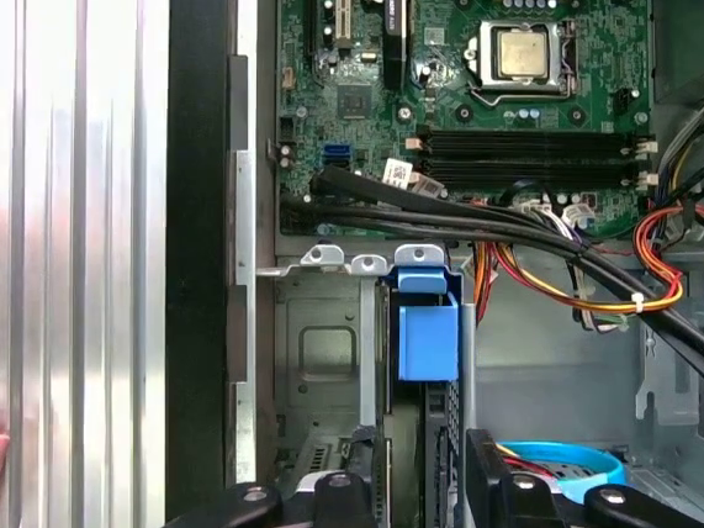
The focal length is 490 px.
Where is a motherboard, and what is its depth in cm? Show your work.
Position in the image: (448, 74)
Edges: (279, 93), (649, 93)
Apparent size = 649 - 279 = 370 px
True size: about 24.4 cm
Distance from the camera = focal length * true size / apparent size = 490 * 24.4 / 370 = 32.3 cm
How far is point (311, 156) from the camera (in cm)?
31.0
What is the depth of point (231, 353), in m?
0.156
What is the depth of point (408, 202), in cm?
24.4
